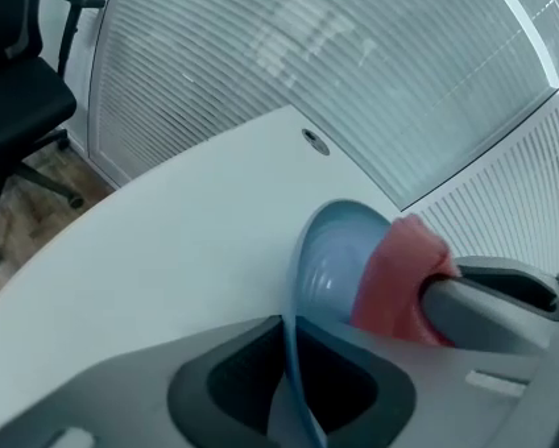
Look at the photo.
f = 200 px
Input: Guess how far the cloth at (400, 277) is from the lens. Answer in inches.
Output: 3.7 inches.
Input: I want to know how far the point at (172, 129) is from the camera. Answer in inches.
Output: 21.9 inches.
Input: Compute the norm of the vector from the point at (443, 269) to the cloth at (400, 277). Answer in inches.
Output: 0.9 inches.
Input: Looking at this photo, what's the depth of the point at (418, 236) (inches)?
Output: 3.5 inches.
